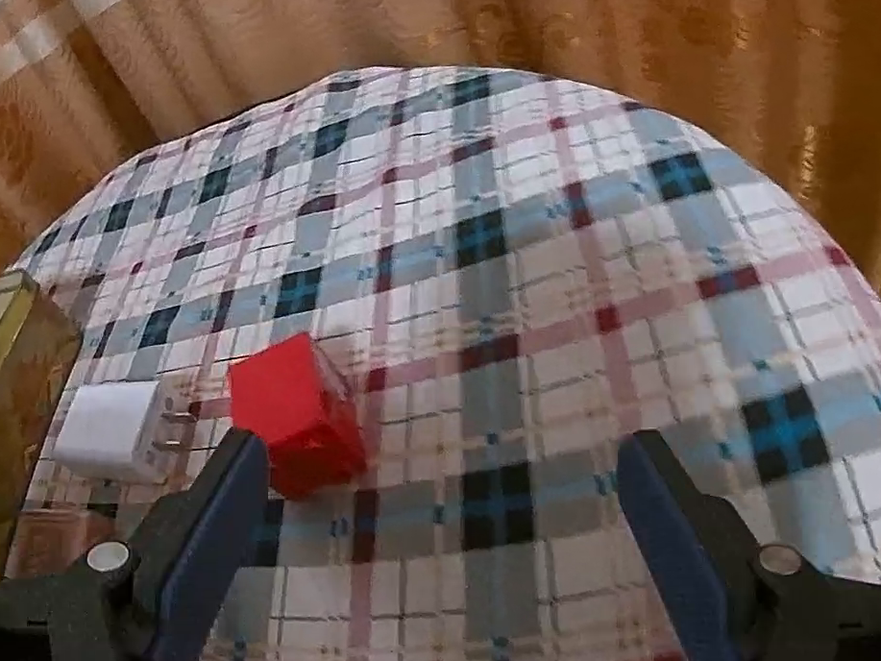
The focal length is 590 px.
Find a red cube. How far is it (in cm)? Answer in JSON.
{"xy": [305, 418], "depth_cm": 16.4}
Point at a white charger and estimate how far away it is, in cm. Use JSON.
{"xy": [114, 423], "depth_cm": 20.1}
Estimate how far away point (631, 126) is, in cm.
23.7
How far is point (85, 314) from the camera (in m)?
0.302
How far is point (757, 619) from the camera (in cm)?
6.2
